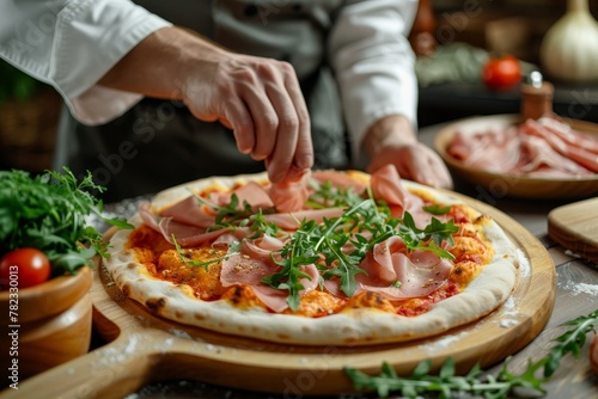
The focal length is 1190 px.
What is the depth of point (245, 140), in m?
0.987
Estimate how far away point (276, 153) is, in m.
0.998
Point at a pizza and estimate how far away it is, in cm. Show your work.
Position in the image: (315, 259)
Edges: (110, 252), (516, 263)
Size in the image = √((516 - 110)² + (263 - 252)²) = 406 px
True size ≈ 32.5 cm
Distance from the camera = focal length × true size / size in the image = 1190 × 32.5 / 406 = 95.3 cm
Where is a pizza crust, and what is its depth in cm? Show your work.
Position in the image: (311, 327)
Edges: (114, 281), (501, 302)
Size in the image = √((501 - 114)² + (302 - 281)²) = 388 px
True size ≈ 28.6 cm
Distance from the camera = focal length × true size / size in the image = 1190 × 28.6 / 388 = 87.7 cm
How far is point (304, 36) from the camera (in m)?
1.336
